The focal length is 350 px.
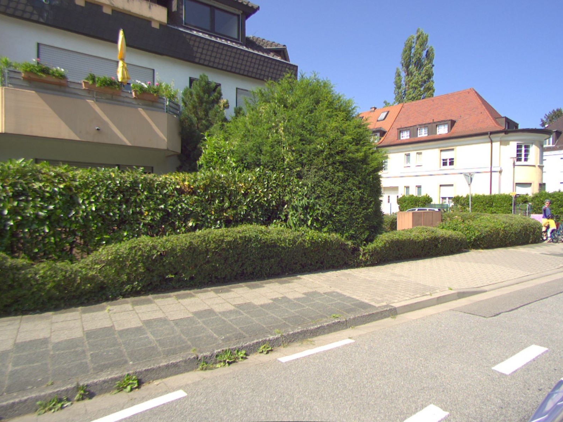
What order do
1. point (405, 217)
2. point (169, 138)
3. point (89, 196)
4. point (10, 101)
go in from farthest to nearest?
point (405, 217)
point (169, 138)
point (10, 101)
point (89, 196)

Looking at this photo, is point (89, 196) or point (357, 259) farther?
point (357, 259)

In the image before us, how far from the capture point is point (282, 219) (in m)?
7.95

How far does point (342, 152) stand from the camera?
786 centimetres

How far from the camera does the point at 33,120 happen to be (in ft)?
24.6

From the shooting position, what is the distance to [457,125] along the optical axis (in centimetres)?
3114

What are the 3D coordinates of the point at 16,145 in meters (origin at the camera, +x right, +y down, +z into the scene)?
(-6.49, -1.55, 8.75)

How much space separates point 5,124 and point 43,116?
0.67 meters

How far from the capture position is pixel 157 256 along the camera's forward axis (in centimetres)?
543

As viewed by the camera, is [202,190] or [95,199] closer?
[95,199]

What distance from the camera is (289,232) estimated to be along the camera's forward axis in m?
6.76

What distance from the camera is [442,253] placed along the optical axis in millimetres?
9626

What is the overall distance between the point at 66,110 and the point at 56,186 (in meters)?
3.31

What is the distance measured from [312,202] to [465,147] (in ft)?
89.9

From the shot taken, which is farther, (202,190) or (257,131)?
(257,131)

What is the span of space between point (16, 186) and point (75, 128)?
3.22m

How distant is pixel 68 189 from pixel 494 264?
30.4 ft

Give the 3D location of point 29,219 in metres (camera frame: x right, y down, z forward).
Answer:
(-3.66, 0.12, 5.20)

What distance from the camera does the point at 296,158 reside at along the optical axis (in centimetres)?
761

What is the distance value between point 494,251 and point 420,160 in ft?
79.3

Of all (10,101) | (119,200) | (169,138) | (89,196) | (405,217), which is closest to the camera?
(89,196)

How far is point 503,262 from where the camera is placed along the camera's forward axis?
29.0 feet

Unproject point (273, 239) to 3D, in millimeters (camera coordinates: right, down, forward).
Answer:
(-151, 503, 6483)
